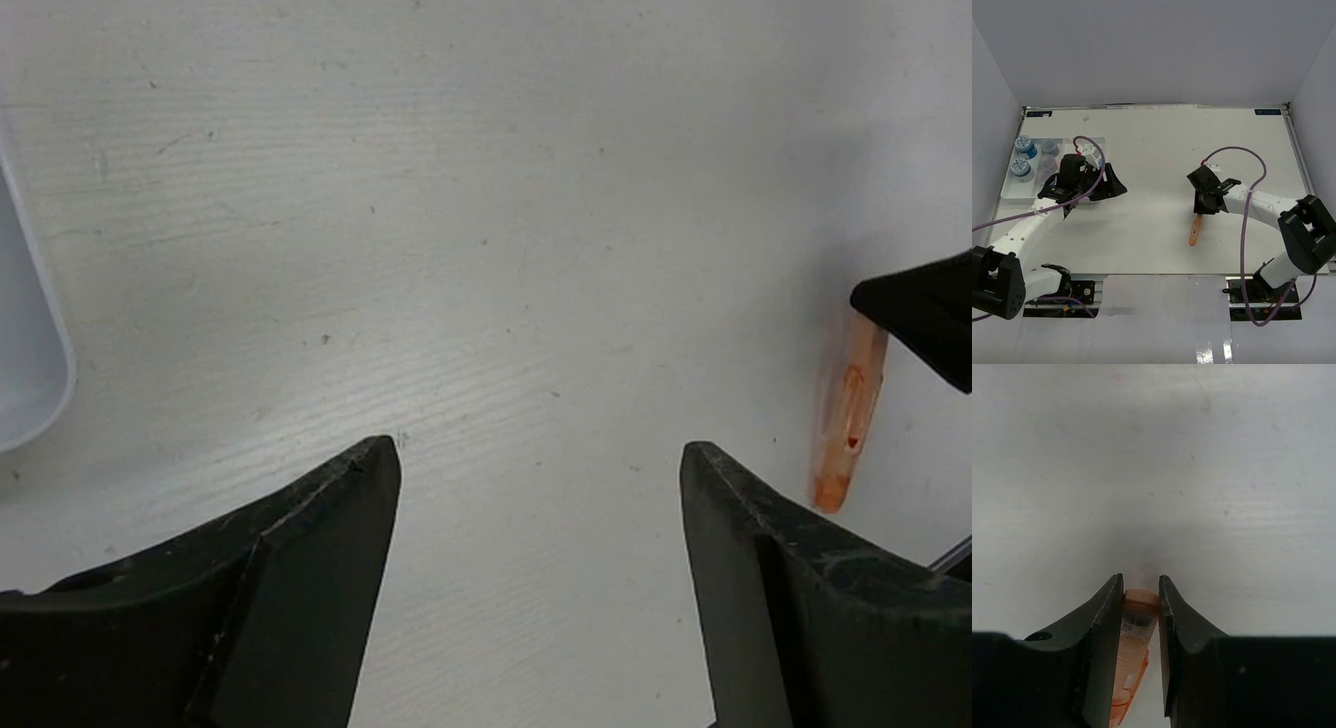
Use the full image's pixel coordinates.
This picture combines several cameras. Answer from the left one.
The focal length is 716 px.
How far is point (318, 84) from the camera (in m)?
0.224
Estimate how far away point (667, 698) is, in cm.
35.0
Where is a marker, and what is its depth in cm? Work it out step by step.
Location: (849, 414)
Opposite edges: (825, 408), (870, 421)
Span in pixels = sqrt((870 - 825)^2 + (421 - 408)^2) = 47 px
True span ≈ 2.4 cm
Distance = focal length * true span / span in pixels = 716 * 2.4 / 47 = 36.6 cm
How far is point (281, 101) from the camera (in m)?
0.219
